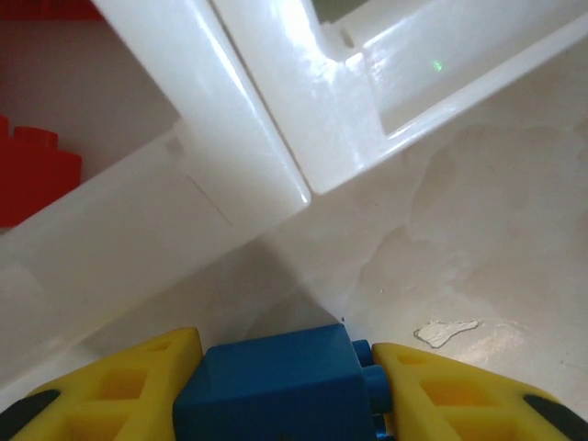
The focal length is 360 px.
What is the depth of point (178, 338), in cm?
8.5
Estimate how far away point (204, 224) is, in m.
0.06
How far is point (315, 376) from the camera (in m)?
0.07
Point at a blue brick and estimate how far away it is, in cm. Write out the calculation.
Location: (292, 386)
Opposite edges: (188, 382), (365, 382)
Size in the image = 365 - 188 = 177 px
Actual size ≈ 3.3 cm
Depth = focal length · actual size / size in the image = 360 · 3.3 / 177 = 6.7 cm
